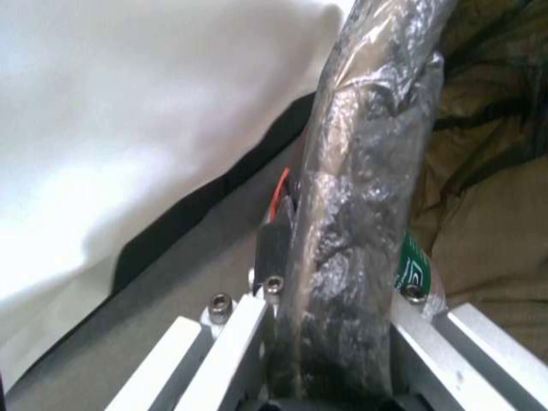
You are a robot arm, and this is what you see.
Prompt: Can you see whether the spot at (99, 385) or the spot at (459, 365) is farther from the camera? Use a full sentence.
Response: Ranking the spot at (99, 385) and the spot at (459, 365) by depth, the farther comes out as the spot at (99, 385).

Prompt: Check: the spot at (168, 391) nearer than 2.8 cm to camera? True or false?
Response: false

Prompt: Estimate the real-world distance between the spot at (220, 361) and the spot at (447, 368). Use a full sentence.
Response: As the crow flies, the spot at (220, 361) to the spot at (447, 368) is 5.6 cm.

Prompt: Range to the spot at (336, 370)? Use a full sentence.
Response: The spot at (336, 370) appears at a camera distance of 7.7 cm.

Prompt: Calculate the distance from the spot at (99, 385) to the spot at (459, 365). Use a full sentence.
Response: Measured in 3D, the distance from the spot at (99, 385) to the spot at (459, 365) is 26.9 cm.

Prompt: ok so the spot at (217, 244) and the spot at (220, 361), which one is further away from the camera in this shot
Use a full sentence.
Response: Of the two, the spot at (217, 244) and the spot at (220, 361), the farther is the spot at (217, 244).

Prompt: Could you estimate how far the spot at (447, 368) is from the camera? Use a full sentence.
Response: The z-distance from the camera to the spot at (447, 368) is 6.5 cm.

